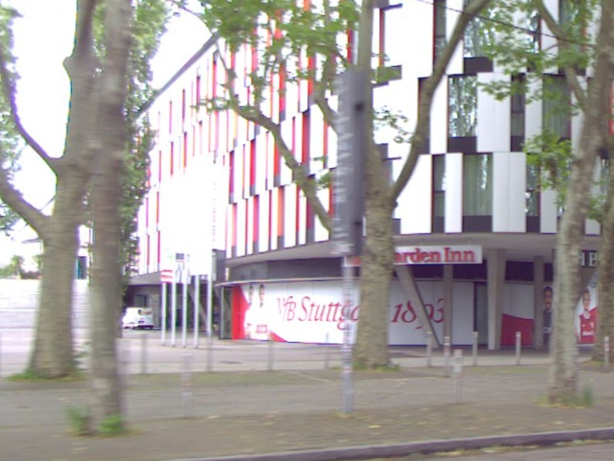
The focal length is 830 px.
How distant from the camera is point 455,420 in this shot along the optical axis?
1100 centimetres

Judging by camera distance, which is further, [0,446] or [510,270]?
[510,270]

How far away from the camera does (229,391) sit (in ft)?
46.0

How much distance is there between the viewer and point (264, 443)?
31.2 ft

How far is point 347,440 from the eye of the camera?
9.80 m

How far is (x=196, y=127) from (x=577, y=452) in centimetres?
4973

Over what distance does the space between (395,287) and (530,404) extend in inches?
1138

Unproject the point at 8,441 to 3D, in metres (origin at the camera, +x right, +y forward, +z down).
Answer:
(-3.24, 9.46, 2.22)

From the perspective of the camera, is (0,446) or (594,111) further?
(594,111)

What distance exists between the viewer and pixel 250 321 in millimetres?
49402

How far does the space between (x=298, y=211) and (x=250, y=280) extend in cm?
1130

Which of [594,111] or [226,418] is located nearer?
[226,418]

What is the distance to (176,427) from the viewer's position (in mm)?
10279

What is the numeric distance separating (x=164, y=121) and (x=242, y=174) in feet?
60.6

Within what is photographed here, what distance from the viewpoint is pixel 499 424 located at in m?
10.7

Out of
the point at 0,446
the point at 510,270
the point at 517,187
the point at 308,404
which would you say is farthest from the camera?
the point at 510,270

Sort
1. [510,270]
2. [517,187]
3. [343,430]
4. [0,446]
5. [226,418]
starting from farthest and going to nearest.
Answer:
1. [510,270]
2. [517,187]
3. [226,418]
4. [343,430]
5. [0,446]

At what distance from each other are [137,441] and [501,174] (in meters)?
24.8

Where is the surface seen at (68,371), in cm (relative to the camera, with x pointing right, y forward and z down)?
(-459, 1679, 265)

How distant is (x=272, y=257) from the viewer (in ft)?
155

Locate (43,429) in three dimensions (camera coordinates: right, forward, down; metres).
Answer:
(-3.05, 10.09, 2.25)

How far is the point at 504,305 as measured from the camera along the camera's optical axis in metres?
43.0

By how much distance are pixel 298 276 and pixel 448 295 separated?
9.00 m
